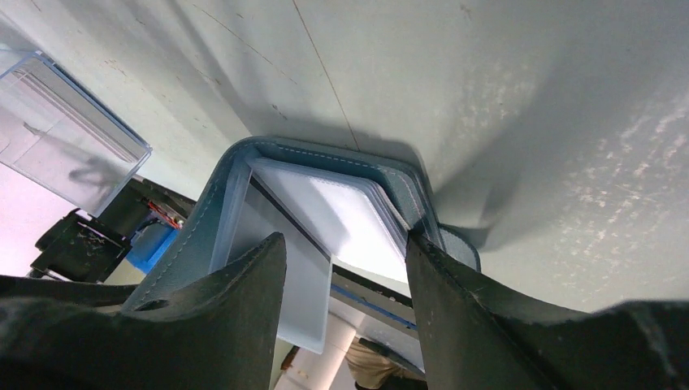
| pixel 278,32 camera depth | 8.9 centimetres |
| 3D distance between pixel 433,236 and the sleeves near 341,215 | 3.9 centimetres |
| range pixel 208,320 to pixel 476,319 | 5.1 centimetres |
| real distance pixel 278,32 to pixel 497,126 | 5.9 centimetres |
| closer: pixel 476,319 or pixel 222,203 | pixel 476,319 |
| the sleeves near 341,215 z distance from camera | 14.7 centimetres |
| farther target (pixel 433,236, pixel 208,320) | pixel 433,236 |
